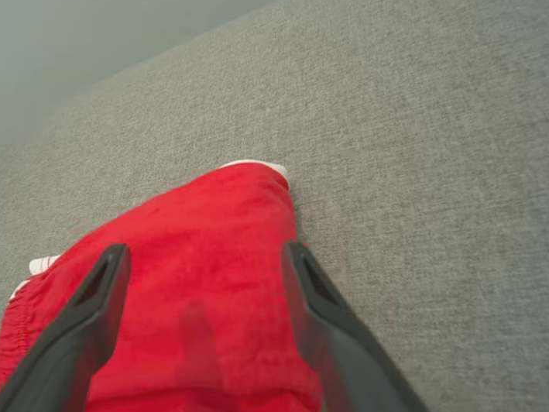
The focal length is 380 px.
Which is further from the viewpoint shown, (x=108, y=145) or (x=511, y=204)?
(x=108, y=145)

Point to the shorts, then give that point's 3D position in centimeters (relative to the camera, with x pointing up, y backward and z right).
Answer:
(175,225), at (-0.8, -15.4, -4.0)

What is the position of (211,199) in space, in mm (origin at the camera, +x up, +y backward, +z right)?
(3, -159, -26)

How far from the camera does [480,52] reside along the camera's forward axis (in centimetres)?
18.4

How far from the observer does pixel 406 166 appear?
0.164 m

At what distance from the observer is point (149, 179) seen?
21.6 cm

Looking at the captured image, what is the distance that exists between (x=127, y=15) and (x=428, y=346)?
23.21 inches

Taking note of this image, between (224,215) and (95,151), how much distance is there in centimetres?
15.8

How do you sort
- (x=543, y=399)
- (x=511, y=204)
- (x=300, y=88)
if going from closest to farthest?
(x=543, y=399)
(x=511, y=204)
(x=300, y=88)

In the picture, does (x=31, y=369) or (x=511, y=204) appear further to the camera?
(x=511, y=204)

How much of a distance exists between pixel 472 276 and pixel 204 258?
0.088m

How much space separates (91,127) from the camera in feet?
0.941

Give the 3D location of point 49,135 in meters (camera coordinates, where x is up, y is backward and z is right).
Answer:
(0.065, -0.313, -0.200)

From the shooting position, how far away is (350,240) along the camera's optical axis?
0.154 metres

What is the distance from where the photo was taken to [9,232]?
0.808 ft

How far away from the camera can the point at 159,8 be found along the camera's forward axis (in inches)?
21.26

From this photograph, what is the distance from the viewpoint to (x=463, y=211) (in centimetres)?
14.7

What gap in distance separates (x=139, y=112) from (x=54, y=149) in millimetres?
90
